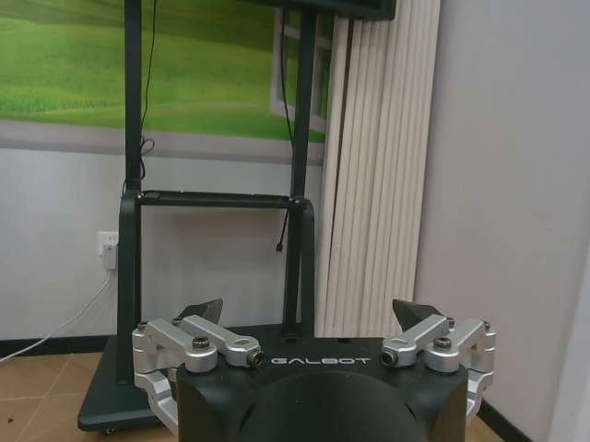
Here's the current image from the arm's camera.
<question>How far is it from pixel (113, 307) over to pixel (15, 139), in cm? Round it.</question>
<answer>62</answer>
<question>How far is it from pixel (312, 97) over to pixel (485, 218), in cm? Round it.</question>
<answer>70</answer>
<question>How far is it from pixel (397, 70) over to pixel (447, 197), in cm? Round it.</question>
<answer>46</answer>
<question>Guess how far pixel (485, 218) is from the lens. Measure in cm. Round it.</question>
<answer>106</answer>
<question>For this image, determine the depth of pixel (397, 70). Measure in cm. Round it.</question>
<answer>119</answer>
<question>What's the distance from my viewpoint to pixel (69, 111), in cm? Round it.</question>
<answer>111</answer>
